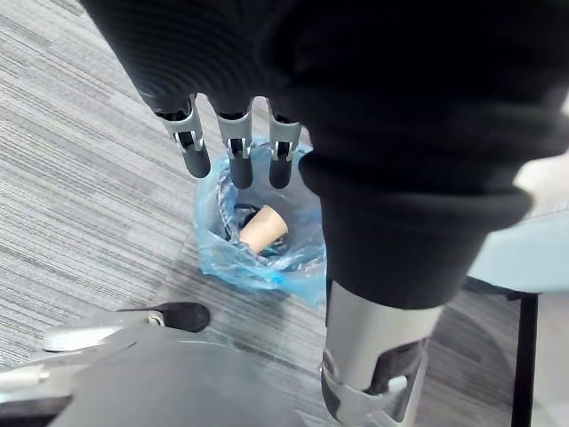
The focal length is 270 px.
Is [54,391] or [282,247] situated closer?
[54,391]

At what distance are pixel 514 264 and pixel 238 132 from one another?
2.201ft

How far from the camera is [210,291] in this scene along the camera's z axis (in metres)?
0.584

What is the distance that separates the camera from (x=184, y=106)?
0.352 feet

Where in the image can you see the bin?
[262, 249]

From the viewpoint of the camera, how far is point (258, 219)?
1.948 ft

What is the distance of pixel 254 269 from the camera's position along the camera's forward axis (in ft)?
1.166

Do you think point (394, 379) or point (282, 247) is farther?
point (282, 247)

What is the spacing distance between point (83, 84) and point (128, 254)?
0.391m

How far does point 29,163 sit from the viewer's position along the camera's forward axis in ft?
1.692

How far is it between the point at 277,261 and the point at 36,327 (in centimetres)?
44.1

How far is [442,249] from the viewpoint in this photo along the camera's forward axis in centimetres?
6.7

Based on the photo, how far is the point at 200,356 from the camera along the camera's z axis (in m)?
0.208

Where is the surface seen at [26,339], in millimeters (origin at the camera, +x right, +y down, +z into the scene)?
(-449, 198, 454)

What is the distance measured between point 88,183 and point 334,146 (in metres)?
0.642

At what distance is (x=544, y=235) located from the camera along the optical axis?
1.468 ft

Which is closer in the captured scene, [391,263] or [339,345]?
[391,263]

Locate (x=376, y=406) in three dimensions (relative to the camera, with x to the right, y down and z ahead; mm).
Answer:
(37, 79, 116)
